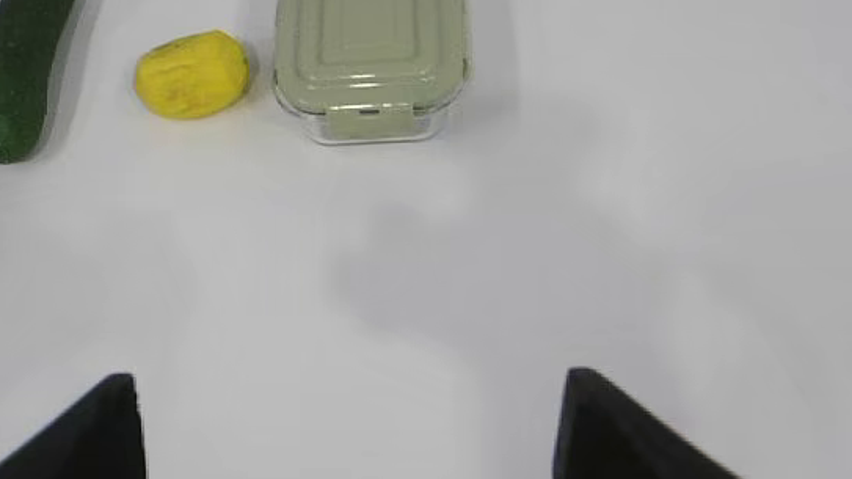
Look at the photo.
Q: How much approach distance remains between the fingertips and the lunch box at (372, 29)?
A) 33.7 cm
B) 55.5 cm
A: A
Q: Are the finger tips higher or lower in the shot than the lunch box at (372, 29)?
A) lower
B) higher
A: A
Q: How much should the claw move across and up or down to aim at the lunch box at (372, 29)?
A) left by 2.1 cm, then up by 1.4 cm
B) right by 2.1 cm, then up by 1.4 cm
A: B
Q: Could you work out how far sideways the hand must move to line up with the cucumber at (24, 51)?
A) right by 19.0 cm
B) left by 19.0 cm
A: B
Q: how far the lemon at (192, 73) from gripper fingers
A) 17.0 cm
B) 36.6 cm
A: B
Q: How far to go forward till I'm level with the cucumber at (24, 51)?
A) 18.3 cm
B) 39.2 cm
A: B
